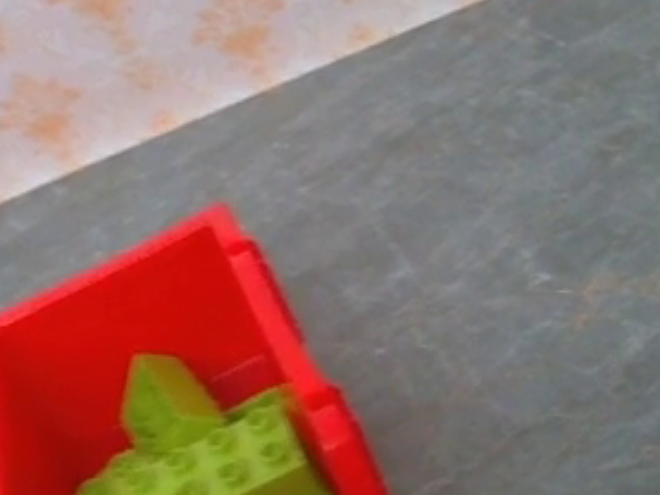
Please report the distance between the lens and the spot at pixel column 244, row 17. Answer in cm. Maybe 59.8 cm.
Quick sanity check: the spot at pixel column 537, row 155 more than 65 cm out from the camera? no
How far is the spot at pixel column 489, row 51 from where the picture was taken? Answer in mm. 546 mm from the camera.
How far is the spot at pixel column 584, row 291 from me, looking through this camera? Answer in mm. Around 389 mm.
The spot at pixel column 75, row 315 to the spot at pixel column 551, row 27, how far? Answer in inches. 12.7 in
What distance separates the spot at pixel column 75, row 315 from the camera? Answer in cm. Estimated at 37.0 cm.
